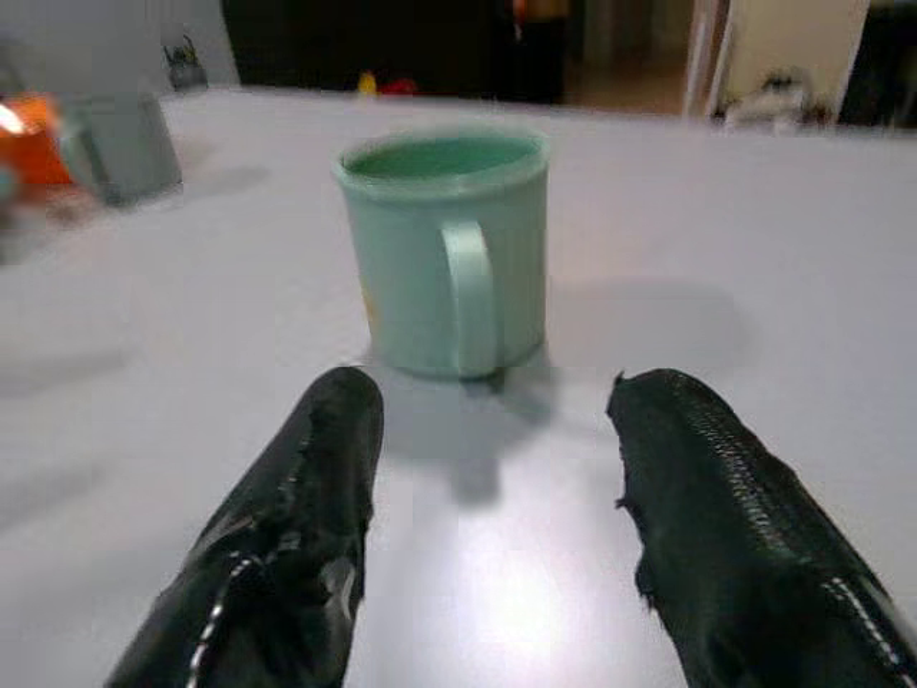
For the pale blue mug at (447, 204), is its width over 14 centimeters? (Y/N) N
